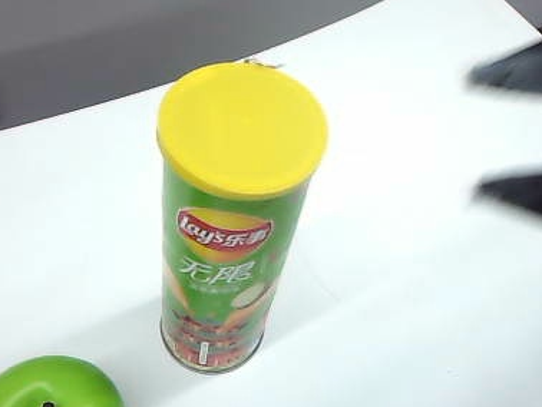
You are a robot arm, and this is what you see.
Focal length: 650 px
right or left: to end up in the horizontal centre of the frame, which way does the apple at (58,401) move?
A: left
B: right
B
Seen from the wrist camera, is moving the yellow lid at (243,129) toward the apple at (58,401) a move to the right or to the left?
A: right
B: left
B
Quick one: the yellow lid at (243,129) wider than 50 mm?
A: Yes
B: No
A
The yellow lid at (243,129) stays where it is. Does the apple at (58,401) need to move up or down in the image to get there?
A: up
B: down
A
